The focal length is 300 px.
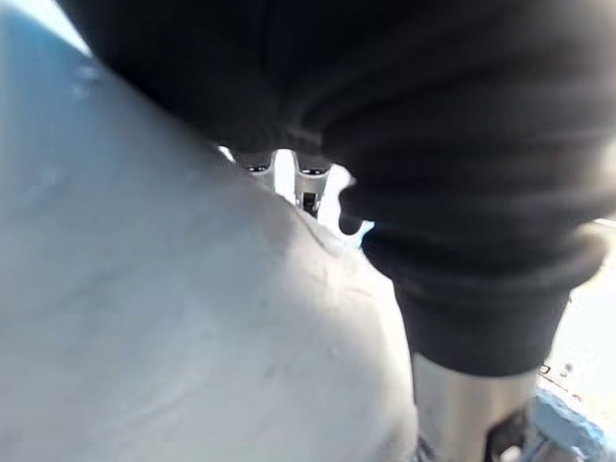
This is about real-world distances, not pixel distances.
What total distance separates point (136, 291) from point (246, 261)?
3.0 cm

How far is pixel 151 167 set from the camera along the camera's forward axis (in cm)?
6.1

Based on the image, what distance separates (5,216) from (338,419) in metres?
0.080

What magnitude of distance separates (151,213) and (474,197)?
5.6 cm

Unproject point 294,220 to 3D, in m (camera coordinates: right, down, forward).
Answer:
(-0.004, -0.003, 0.085)

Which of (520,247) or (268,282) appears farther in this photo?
(268,282)

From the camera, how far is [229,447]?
0.064m

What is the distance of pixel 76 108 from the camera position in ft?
0.188

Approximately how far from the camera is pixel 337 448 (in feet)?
0.250

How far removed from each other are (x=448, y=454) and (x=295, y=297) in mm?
51

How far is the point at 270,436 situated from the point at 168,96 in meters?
0.078

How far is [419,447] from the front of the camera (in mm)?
78

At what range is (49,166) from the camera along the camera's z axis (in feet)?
0.174

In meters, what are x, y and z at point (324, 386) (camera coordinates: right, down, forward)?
(0.004, 0.040, 0.076)

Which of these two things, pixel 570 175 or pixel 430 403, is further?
pixel 430 403

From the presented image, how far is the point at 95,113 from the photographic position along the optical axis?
5.9 centimetres

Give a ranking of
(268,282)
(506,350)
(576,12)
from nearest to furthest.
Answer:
1. (576,12)
2. (506,350)
3. (268,282)

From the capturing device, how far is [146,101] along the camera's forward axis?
0.065 meters

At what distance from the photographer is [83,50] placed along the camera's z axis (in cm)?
6.4

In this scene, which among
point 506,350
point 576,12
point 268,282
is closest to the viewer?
point 576,12

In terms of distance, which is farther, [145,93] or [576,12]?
[145,93]

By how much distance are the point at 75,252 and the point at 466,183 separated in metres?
0.063

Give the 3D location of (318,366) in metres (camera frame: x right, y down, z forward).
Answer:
(0.003, 0.034, 0.075)
